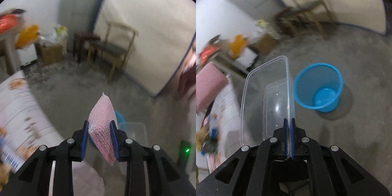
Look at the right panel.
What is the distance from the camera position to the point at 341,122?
49.7 cm

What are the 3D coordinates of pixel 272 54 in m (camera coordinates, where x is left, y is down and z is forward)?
(0.311, -0.644, 1.222)

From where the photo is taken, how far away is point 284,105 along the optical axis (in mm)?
183

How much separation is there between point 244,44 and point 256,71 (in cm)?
164.6

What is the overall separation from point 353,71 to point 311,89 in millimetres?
345

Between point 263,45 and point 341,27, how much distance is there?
1.127 m

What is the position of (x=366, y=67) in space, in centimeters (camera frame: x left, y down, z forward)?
(-53.2, -22.5, 50.0)

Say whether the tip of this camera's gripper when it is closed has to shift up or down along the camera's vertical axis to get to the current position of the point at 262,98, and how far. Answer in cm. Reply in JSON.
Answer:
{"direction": "up", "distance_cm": 3.7}

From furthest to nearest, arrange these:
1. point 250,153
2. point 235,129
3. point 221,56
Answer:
1. point 221,56
2. point 235,129
3. point 250,153

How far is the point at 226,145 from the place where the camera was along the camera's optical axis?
18.9 cm

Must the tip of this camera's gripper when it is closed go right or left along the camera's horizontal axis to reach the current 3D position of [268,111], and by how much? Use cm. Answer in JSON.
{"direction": "left", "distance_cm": 5.2}

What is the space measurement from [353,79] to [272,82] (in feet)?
1.864

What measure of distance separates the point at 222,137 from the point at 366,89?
0.779 metres

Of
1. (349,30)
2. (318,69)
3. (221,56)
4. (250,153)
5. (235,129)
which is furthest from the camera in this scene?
(221,56)

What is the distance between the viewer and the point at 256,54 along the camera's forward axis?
1.474 metres

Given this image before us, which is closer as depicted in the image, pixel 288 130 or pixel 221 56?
pixel 288 130

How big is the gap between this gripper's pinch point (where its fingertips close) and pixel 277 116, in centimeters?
5.9

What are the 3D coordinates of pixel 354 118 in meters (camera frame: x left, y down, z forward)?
(-0.364, 0.119, 0.462)

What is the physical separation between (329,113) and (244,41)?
1.750 metres

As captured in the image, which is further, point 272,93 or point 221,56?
point 221,56

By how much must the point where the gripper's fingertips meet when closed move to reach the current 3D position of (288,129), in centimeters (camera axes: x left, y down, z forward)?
(0.3, -0.3, -3.0)

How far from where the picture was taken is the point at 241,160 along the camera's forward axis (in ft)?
0.154

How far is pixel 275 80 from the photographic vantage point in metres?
0.219

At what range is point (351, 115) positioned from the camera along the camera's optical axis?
1.572ft

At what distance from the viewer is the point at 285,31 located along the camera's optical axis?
1311mm

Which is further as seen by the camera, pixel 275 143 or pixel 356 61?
pixel 356 61

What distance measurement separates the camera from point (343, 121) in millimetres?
492
